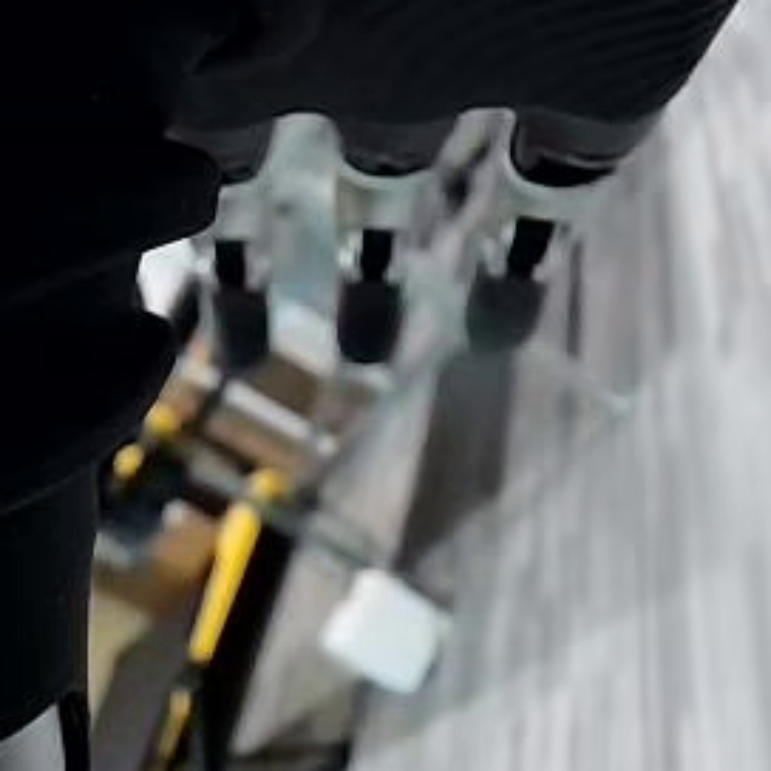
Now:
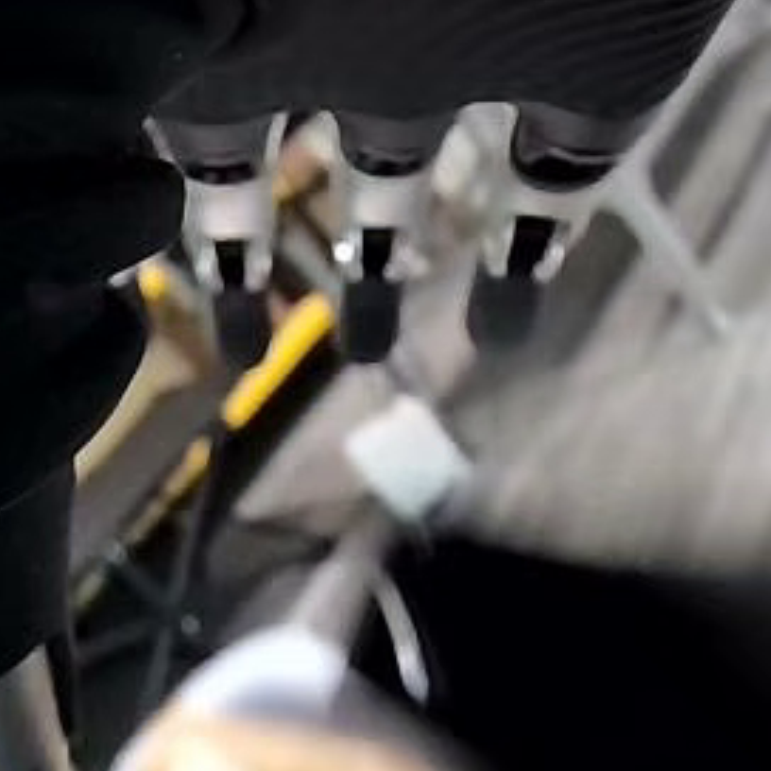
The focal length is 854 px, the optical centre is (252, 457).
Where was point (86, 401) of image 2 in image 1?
on the gripper
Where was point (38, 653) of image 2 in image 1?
on the gripper
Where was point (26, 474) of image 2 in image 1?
on the gripper
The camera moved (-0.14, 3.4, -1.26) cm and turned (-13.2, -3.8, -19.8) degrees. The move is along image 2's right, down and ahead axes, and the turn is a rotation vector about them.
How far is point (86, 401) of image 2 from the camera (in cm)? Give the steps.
Match in image 1: it moves with the camera, so can't triangulate
Depth by eye ≈ 6.7 cm
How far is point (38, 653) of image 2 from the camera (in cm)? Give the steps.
Match in image 1: it moves with the camera, so can't triangulate
Depth by eye ≈ 7.7 cm
